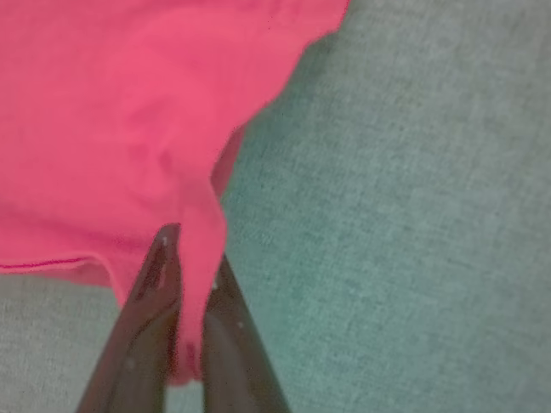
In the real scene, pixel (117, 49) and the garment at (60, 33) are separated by 0.019 meters, point to point.
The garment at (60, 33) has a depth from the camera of 0.119 meters.
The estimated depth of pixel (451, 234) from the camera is 0.139 meters.
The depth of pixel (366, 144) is 0.134 meters.
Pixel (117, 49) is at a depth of 0.121 meters.
